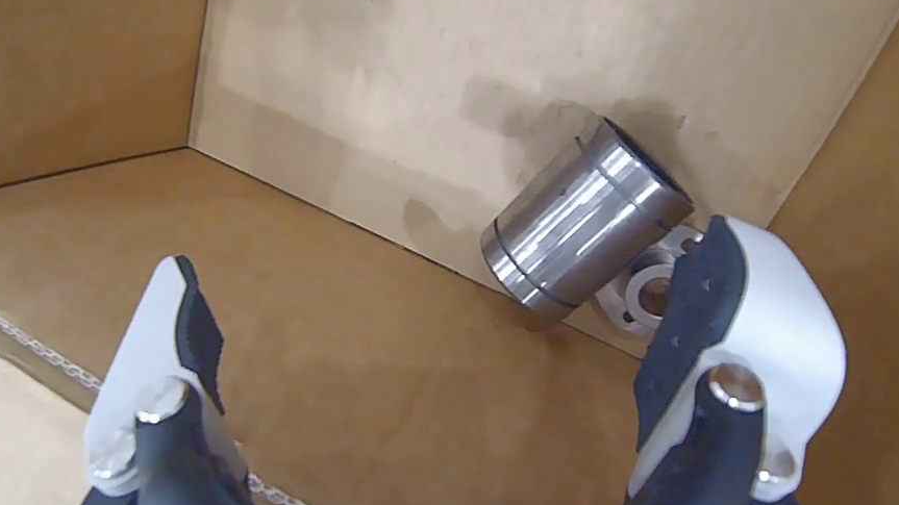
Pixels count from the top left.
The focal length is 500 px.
The estimated width of the shiny steel cylinder is five centimetres.
At its longest, the shiny steel cylinder measures roughly seven centimetres.
